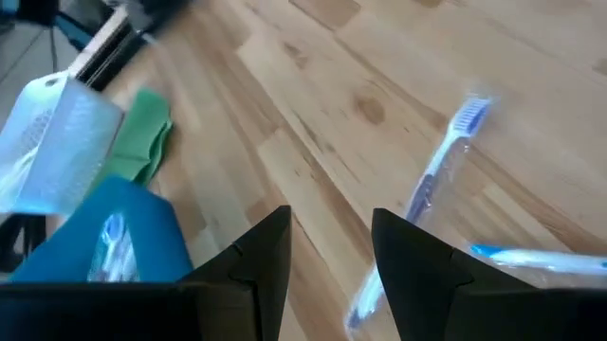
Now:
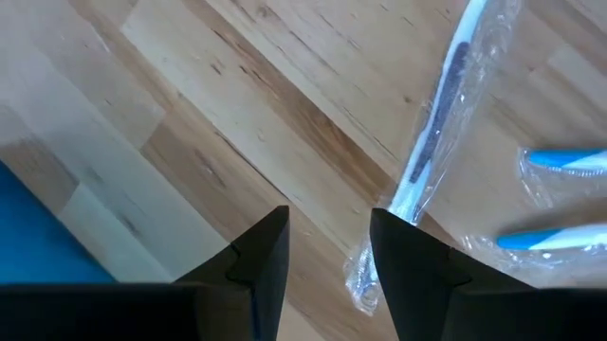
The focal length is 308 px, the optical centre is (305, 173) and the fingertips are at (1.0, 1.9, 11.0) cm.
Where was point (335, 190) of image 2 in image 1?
[348, 252]
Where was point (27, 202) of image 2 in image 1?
[176, 231]
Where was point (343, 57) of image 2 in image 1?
[366, 175]
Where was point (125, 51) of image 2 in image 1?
[255, 158]
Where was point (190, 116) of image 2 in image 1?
[277, 197]
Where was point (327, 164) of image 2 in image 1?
[346, 234]
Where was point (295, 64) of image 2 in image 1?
[339, 176]
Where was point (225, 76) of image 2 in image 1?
[301, 177]
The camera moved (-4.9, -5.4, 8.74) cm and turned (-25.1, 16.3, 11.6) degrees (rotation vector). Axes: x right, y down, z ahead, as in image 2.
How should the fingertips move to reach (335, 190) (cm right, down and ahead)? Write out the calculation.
In image 1: (348, 252)
Lens distortion: small
With the camera's turn undone = (348, 252) rotated by (25.1, -16.3, -11.6) degrees = (260, 114)
Shift in y = 114 − 190 = -76 px
Pixels from centre = 114 − 173 = -59 px
Depth = (focal length × move down − pixels from centre × move ahead) / shift = (308 × (-5.4) − (-59) × 8.74) / (-76) = (-1663.2 − (-515.66)) / (-76) = -1147.54 / (-76) = 15.1 cm
Right of the camera = (x − centre x) × depth / focal length = (335 − 305) × 15.1 / 308 = 1.5 cm
Down from the camera = (y − centre y) × depth / focal length = (190 − 173) × 15.1 / 308 = 0.8 cm
Offset = (right, down, depth) − fingertips = (1.5, 0.8, 15.1) − (1.0, 1.9, 11.0) = (0.5, -1.1, 4.1) cm
Between the fingers? no
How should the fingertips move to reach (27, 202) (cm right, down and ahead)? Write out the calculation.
In image 1: (176, 231)
Lens distortion: small
With the camera's turn undone = (176, 231) rotated by (25.1, -16.3, -11.6) degrees = (59, 132)
Shift in y = 132 − 202 = -70 px
Pixels from centre = 132 − 173 = -41 px
Depth = (focal length × move down − pixels from centre × move ahead) / shift = (308 × (-5.4) − (-41) × 8.74) / (-70) = (-1663.2 − (-358.34)) / (-70) = -1304.86 / (-70) = 18.6 cm
Right of the camera ≈ -17.0 cm
Down from the camera ≈ 1.8 cm
Offset = (right, down, depth) − fingertips = (-17.0, 1.8, 18.6) − (1.0, 1.9, 11.0) = (-18.0, -0.1, 7.6) cm
Between the fingers? no
